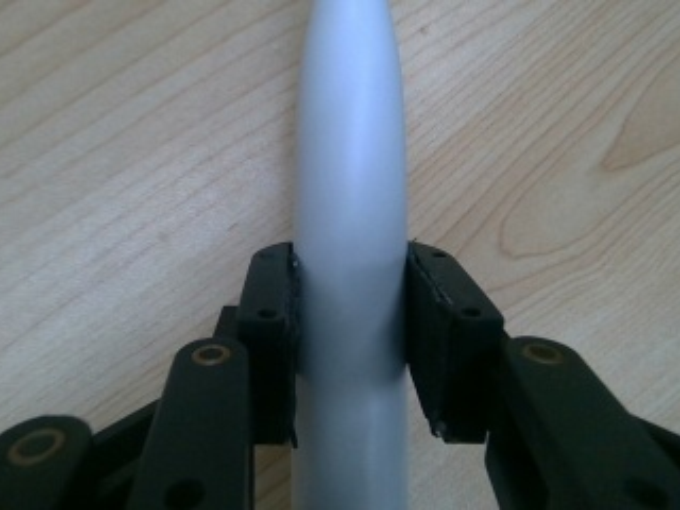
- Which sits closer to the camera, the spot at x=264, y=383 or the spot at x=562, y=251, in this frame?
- the spot at x=264, y=383
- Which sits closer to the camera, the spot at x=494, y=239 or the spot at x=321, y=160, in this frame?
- the spot at x=321, y=160
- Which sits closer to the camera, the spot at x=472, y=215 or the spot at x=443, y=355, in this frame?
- the spot at x=443, y=355
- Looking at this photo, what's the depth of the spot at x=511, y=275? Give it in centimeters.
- 13.8 cm
